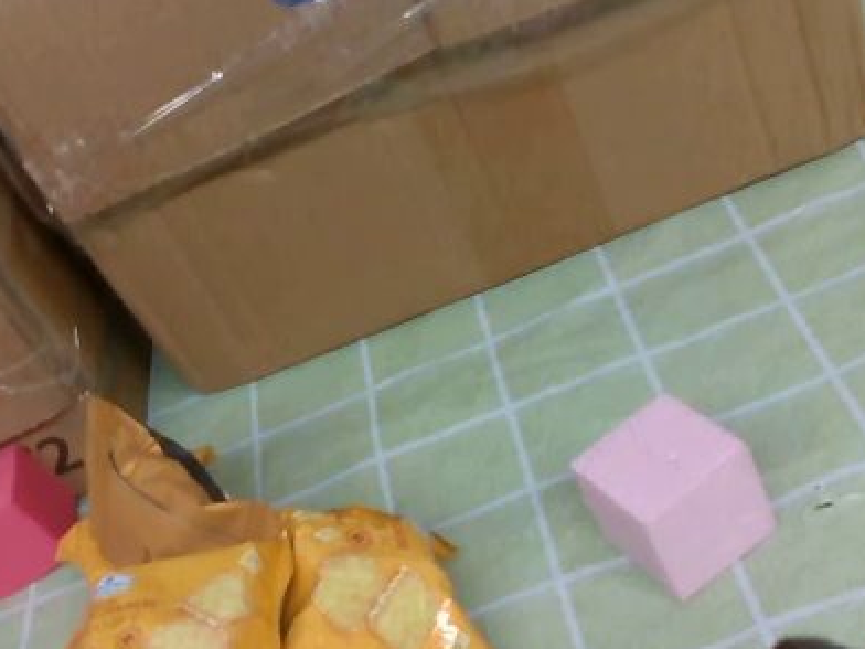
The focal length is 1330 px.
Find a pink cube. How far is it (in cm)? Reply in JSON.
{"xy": [674, 488], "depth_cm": 36.5}
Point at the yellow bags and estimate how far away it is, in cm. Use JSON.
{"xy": [274, 625], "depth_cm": 36.6}
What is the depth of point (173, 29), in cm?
44.1
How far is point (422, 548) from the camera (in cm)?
38.5
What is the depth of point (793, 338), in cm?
43.8
